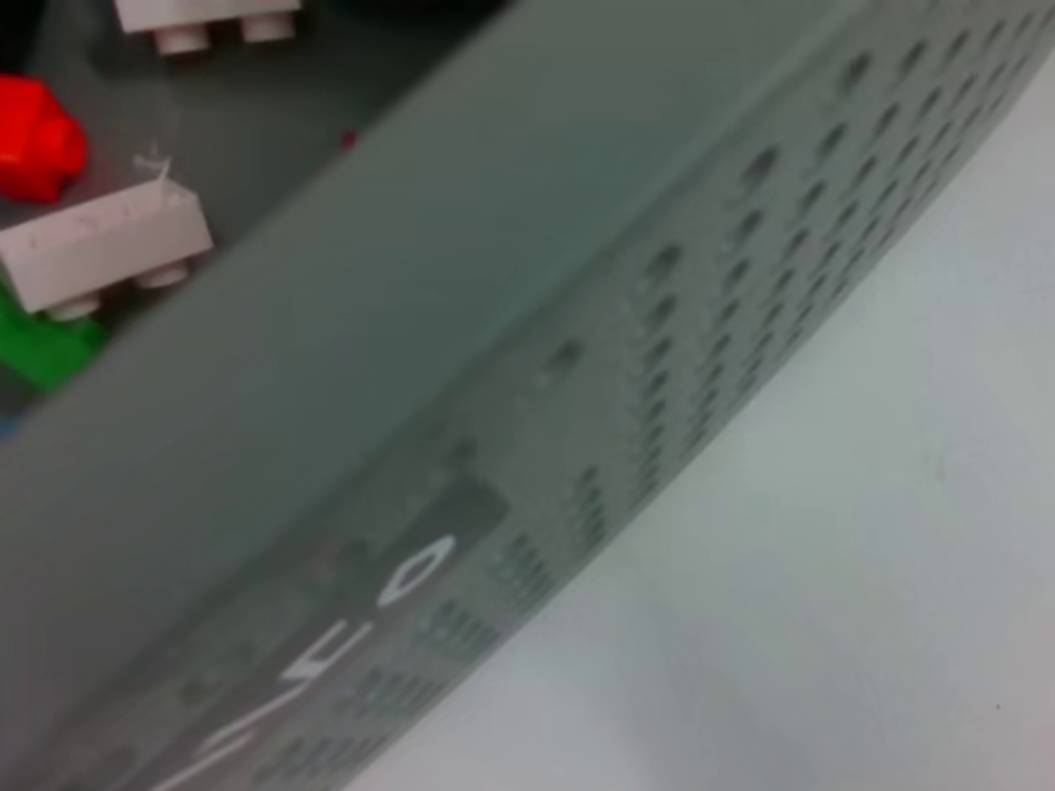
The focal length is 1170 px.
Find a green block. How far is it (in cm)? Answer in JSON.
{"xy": [47, 352], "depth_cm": 19.5}
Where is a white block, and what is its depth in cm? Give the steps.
Location: (139, 232)
Endpoints: (85, 203), (112, 283)
Span in pixels = sqrt((112 - 85)**2 + (283 - 203)**2) = 84 px
Physical span ~ 1.4 cm
Distance = focal length * physical span / span in pixels = 1170 * 1.4 / 84 = 19.5 cm
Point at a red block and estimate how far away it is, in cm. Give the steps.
Location: (37, 145)
Endpoints: (38, 81), (38, 201)
Span in pixels = 201 - 81 = 120 px
Physical span ~ 2.1 cm
Distance = focal length * physical span / span in pixels = 1170 * 2.1 / 120 = 20.5 cm
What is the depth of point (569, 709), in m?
0.20
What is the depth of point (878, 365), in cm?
20.6
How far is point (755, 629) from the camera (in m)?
0.20
